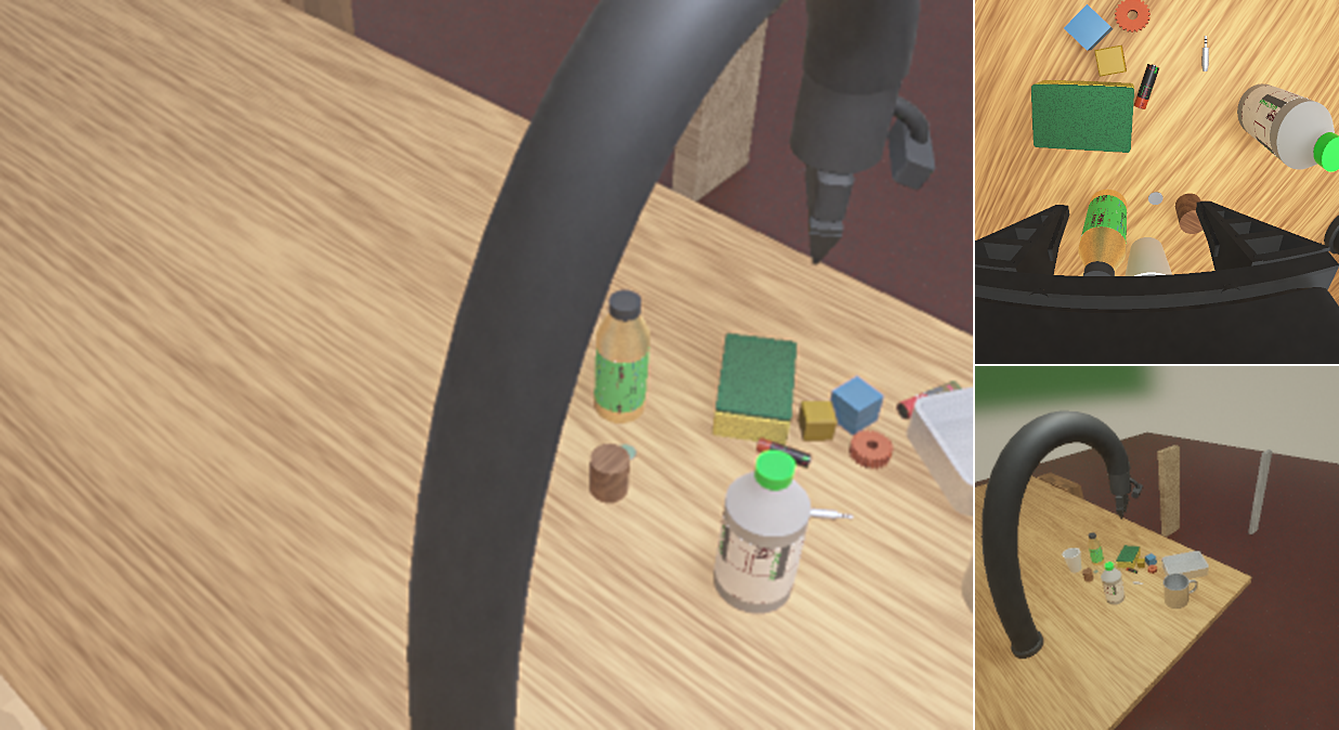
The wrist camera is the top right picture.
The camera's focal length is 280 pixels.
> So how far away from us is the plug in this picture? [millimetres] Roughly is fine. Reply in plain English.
Around 299 millimeters.
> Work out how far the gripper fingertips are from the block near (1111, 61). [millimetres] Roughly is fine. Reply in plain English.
219 millimeters in a straight line.
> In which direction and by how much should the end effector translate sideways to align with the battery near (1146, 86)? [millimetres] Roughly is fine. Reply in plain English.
It comes to 18 millimeters to the right.
